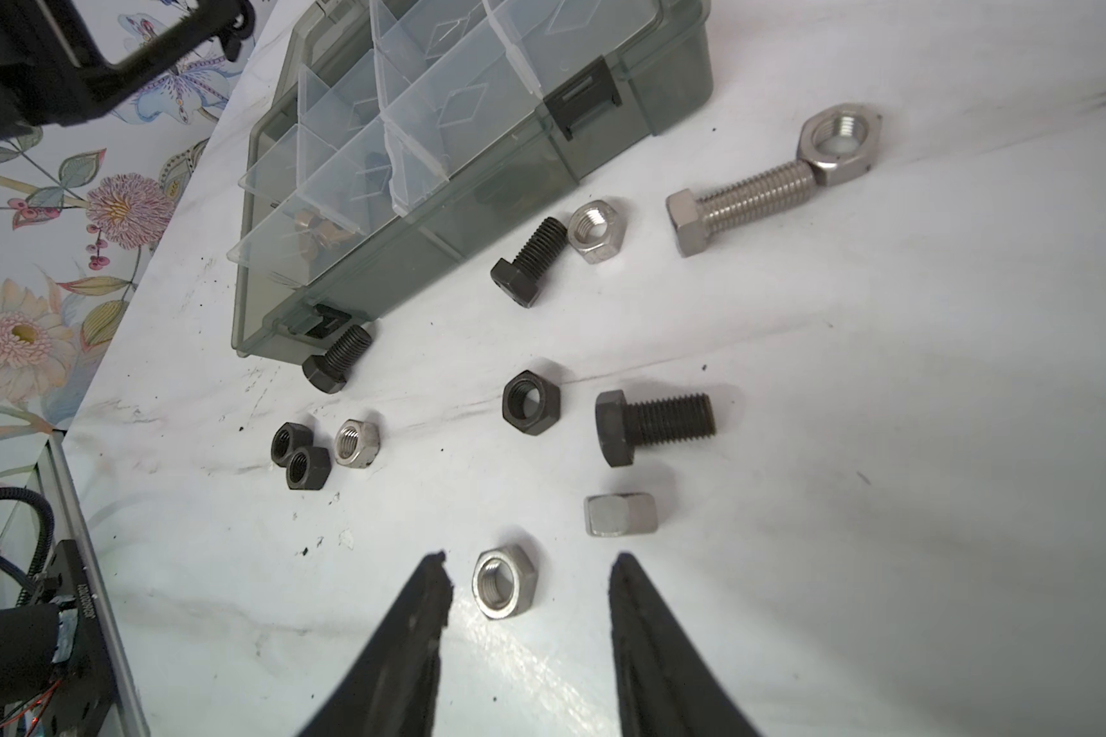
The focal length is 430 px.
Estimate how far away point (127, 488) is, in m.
0.396
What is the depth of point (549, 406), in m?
0.184
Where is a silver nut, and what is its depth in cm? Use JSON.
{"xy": [503, 582], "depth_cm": 18.2}
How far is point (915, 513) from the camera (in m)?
0.125
